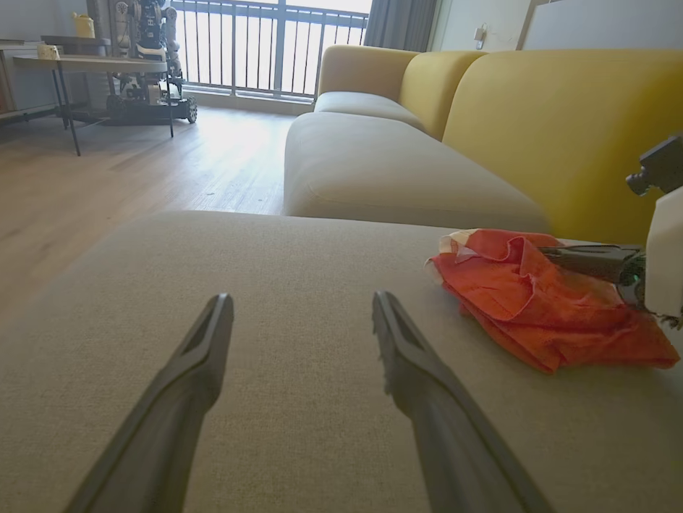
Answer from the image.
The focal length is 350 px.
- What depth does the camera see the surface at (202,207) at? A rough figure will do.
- 146 centimeters
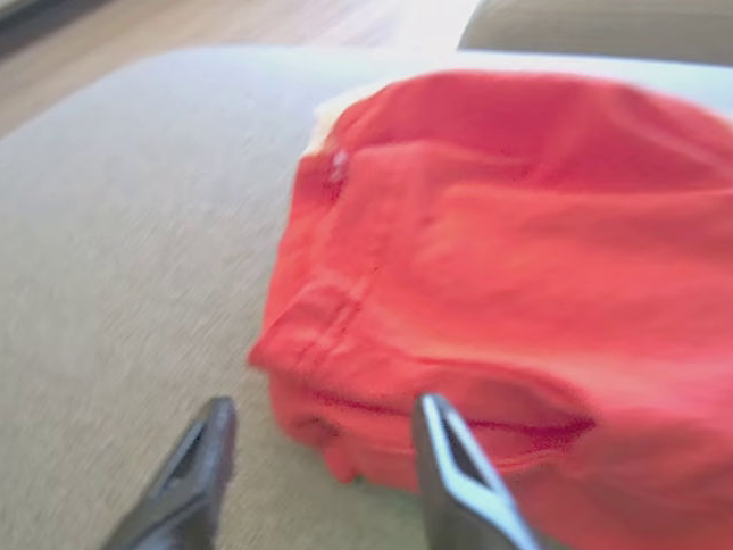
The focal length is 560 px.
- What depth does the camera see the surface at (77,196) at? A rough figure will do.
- 36 centimeters
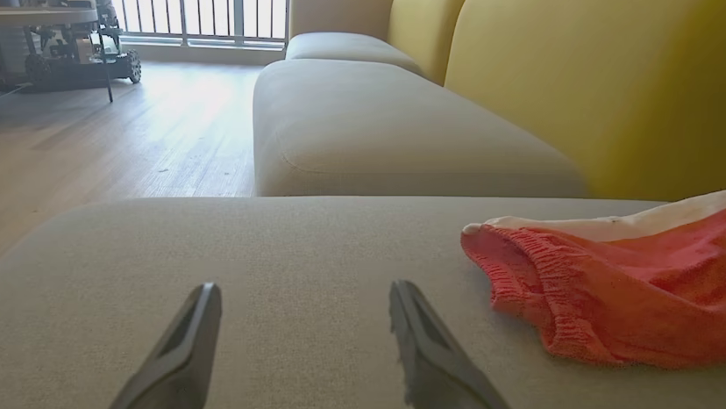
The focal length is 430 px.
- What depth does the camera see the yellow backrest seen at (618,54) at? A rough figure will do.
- 84 centimeters
